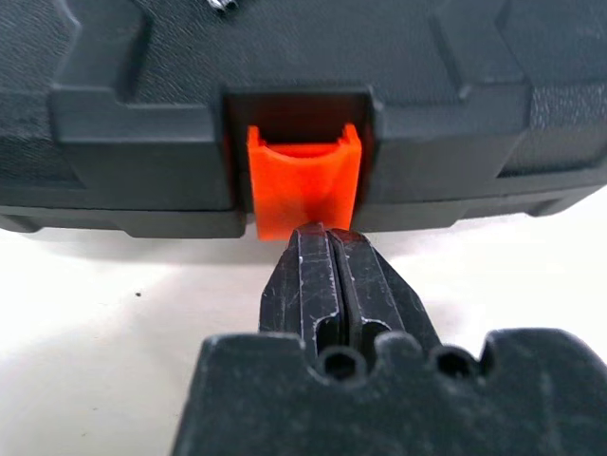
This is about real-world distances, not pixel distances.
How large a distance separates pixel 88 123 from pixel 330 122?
5.3 centimetres

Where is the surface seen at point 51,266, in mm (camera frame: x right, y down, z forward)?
(-87, 15, 130)

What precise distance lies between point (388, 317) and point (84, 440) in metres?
0.101

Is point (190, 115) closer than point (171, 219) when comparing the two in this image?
Yes

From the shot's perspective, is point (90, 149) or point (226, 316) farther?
point (226, 316)

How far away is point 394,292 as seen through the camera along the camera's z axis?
70 mm

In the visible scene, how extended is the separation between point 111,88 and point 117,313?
7.6 cm

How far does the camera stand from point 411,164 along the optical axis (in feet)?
0.291

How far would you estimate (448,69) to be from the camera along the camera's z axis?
86mm

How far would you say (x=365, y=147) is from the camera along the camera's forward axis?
0.088 metres

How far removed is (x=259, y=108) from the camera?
8.5 cm

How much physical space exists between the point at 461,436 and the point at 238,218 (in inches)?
3.30

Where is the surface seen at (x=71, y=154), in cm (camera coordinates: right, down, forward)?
(-5.0, -1.5, 8.1)

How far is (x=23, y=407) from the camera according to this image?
11.0cm

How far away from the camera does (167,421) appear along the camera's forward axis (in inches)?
4.32

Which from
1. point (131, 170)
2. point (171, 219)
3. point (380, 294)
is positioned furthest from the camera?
point (171, 219)

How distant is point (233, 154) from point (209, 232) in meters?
0.037

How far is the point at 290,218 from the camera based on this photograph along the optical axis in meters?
0.097

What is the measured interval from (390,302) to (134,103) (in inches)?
2.59

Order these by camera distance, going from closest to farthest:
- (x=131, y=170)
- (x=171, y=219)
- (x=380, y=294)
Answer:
(x=380, y=294)
(x=131, y=170)
(x=171, y=219)

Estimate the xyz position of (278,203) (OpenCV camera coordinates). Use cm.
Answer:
(-0.5, -0.5, 9.6)

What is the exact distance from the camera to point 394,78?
85 millimetres

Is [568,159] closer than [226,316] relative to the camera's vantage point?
Yes
